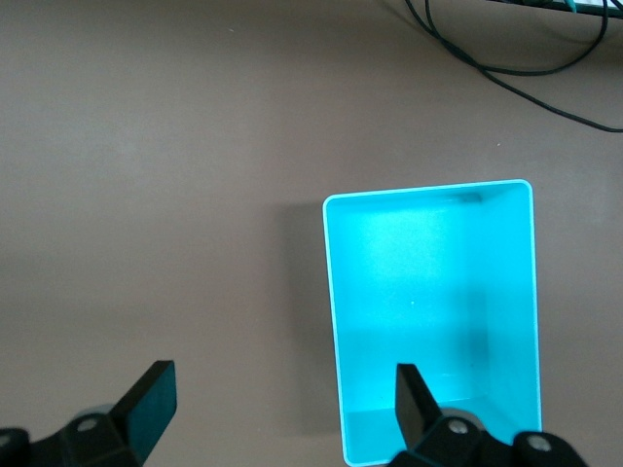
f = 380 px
**Question:** Fingertips to the bin at x=428, y=191, what's the distance (inches)? Roughly is fine. Reply in plain English.
**Answer:** Approximately 13 inches.

